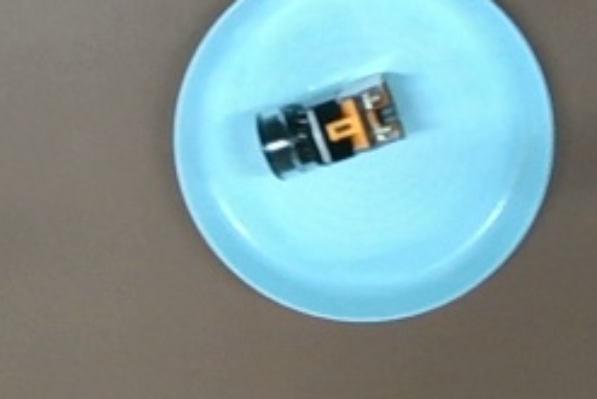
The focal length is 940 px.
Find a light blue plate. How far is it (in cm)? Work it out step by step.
Position in the image: (385, 233)
Edge pixels: (175, 137), (552, 137)
Apparent size = 552 - 175 = 377 px
Real size: about 18.5 cm
Distance from the camera = focal length * real size / apparent size = 940 * 18.5 / 377 = 46.1 cm
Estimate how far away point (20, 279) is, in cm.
49.6
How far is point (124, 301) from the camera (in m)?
0.499
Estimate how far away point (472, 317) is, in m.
0.500
